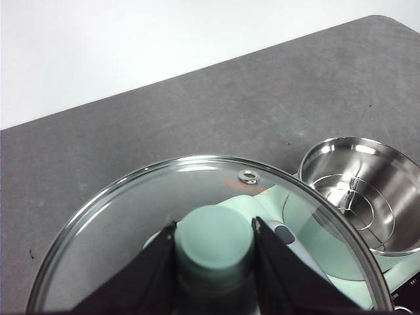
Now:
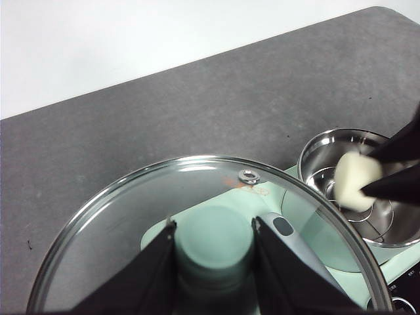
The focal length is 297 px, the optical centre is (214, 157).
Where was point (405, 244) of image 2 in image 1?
[407, 252]
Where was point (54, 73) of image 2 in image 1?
[57, 83]
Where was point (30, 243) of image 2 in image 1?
[32, 252]
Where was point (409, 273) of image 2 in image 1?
[412, 282]
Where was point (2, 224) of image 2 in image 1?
[5, 233]
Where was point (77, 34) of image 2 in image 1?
[80, 45]
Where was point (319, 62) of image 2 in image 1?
[319, 71]
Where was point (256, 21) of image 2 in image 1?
[256, 30]
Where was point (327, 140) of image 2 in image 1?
[327, 148]
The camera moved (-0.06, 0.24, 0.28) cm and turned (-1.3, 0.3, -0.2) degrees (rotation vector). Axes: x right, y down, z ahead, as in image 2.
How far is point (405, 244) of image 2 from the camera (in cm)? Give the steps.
In image 1: (407, 252)
Lens distortion: small
Corrected for the turn = (407, 252) rotated by (1.3, -0.3, 0.2) degrees = (403, 245)
Parallax in x = 403 - 405 = -2 px, too small to triangulate
Depth ~ 29.6 cm
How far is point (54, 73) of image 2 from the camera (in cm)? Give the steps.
In image 1: (57, 83)
Lens distortion: small
Corrected for the turn = (57, 83) rotated by (1.3, -0.3, 0.2) degrees = (54, 75)
Parallax in y = 75 - 73 = 2 px, too small to triangulate
Depth ~ 54.8 cm
